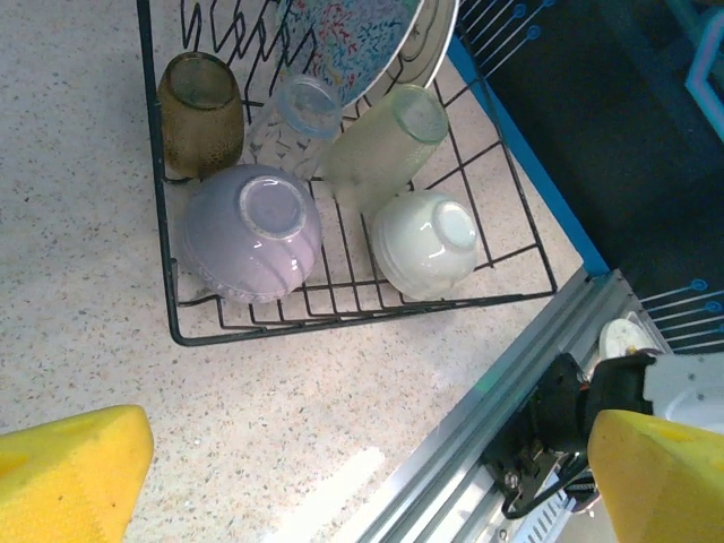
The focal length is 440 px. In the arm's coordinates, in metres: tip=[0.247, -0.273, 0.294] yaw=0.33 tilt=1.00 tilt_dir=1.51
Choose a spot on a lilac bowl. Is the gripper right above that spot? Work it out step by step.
Lilac bowl: at (251, 232)
Going straight down, the gripper lands at: (172, 453)
Gap right in the picture ≈ 0.015 m
Gap up in the picture ≈ 0.143 m
Picture right, in the arm's axes = (cos(yaw), sin(yaw)) = (cos(0.33), sin(0.33)) = (0.946, 0.324)
Picture up, in the arm's axes = (-sin(yaw), cos(yaw)) = (-0.324, 0.946)
Move = gap right * picture right + gap up * picture up = 0.015 * (0.946, 0.324) + 0.143 * (-0.324, 0.946) = (-0.032, 0.140) m
Goal = tip + move = (0.247, -0.273) + (-0.032, 0.140) = (0.215, -0.133) m
Distance to move = sqrt((-0.032)^2 + 0.140^2) = 0.144 m
Lined up (within 0.02 m)? 0.144 >= 0.02, so no
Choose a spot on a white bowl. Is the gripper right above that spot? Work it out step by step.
White bowl: at (425, 239)
Going straight down, the gripper lands at: (172, 453)
Gap right in the picture ≈ 0.173 m
Gap up in the picture ≈ 0.181 m
Picture right, in the arm's axes = (cos(yaw), sin(yaw)) = (cos(0.33), sin(0.33)) = (0.946, 0.324)
Picture up, in the arm's axes = (-sin(yaw), cos(yaw)) = (-0.324, 0.946)
Move = gap right * picture right + gap up * picture up = 0.173 * (0.946, 0.324) + 0.181 * (-0.324, 0.946) = (0.105, 0.227) m
Goal = tip + move = (0.247, -0.273) + (0.105, 0.227) = (0.352, -0.046) m
Distance to move = sqrt(0.105^2 + 0.227^2) = 0.250 m
Lined up (within 0.02 m)? 0.250 >= 0.02, so no
